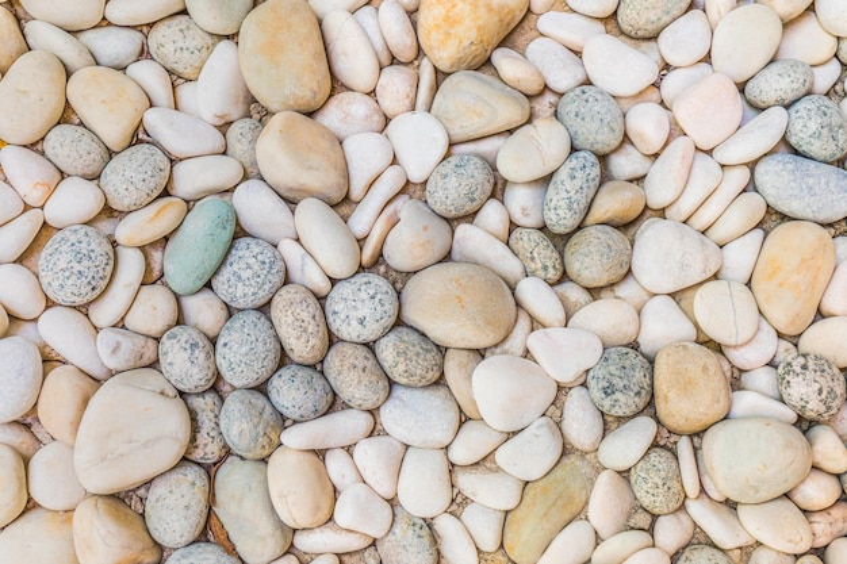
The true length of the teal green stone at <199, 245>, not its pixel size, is 39 millimetres.
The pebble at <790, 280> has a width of 27 millimetres.
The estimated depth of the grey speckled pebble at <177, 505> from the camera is 457 millimetres.
